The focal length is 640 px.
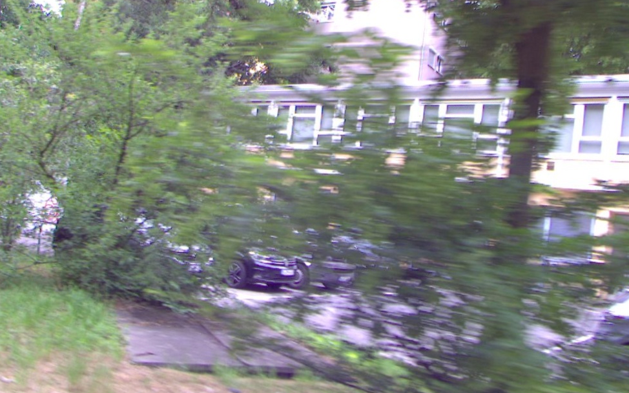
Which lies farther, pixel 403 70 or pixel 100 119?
pixel 100 119

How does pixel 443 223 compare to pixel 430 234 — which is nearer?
pixel 443 223

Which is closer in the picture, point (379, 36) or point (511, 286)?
point (379, 36)

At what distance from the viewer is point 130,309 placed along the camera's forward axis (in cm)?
804

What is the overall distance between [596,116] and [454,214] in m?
23.6

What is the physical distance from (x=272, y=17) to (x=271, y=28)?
79mm

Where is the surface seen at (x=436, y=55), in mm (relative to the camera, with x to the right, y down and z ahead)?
(344, -386, 1865)

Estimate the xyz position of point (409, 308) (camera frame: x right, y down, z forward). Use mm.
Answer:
(469, 537, 3204)

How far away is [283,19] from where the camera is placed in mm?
2418

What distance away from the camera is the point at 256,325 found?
8.25m

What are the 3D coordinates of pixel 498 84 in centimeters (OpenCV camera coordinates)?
(166, -97, 600)

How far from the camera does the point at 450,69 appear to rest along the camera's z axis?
4.19m

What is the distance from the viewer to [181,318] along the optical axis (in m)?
7.98

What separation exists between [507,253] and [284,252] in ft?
4.27

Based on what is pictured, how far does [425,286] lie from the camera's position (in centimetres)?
339

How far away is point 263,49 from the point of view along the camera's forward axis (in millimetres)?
3144

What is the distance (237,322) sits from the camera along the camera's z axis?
26.8 ft

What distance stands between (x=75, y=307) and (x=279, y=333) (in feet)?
9.16

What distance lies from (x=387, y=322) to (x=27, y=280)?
22.8 ft

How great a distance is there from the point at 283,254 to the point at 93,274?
6.55 m

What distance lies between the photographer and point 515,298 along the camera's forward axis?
2.95 meters

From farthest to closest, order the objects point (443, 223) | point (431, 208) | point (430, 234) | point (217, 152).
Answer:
point (217, 152), point (430, 234), point (443, 223), point (431, 208)

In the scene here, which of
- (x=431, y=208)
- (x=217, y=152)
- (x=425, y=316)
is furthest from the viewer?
(x=217, y=152)
